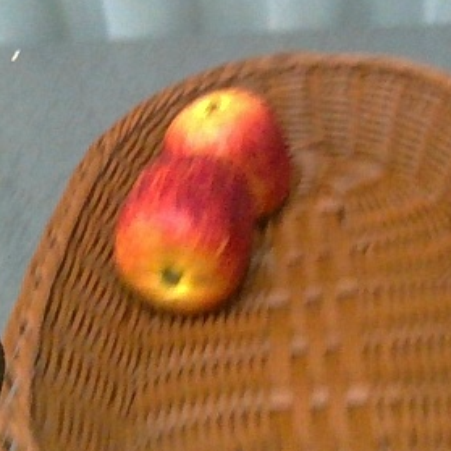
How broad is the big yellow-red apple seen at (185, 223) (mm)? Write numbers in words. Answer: Sixty-two millimetres
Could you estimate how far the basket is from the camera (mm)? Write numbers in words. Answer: Two hundred sixty-one millimetres
